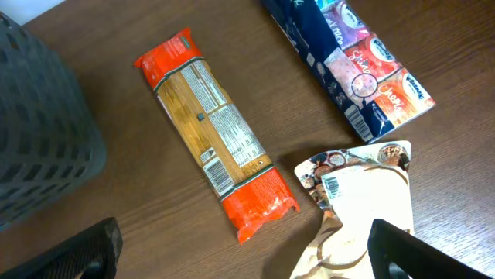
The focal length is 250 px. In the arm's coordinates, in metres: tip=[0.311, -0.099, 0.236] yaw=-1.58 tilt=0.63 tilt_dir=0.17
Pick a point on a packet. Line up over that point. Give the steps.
Packet: pixel (253, 193)
Going straight down, the gripper lands at: (269, 200)
Error right in the image ≈ -0.019 m
Error up in the image ≈ 0.009 m
Image right, in the arm's axes = (cos(yaw), sin(yaw)) = (cos(-1.58), sin(-1.58)) = (-0.009, -1.000)
Image up, in the arm's axes = (-sin(yaw), cos(yaw)) = (1.000, -0.009)
Move = error right × image right + error up × image up = -0.019 × (-0.009, -1.000) + 0.009 × (1.000, -0.009) = (0.009, 0.019) m
New position = tip + move = (0.311, -0.099) + (0.009, 0.019) = (0.320, -0.080) m
Distance to move = √(0.009² + 0.019²) = 0.021 m
Lined up before moving (within 0.02 m)? 0.021 ≥ 0.02, so no
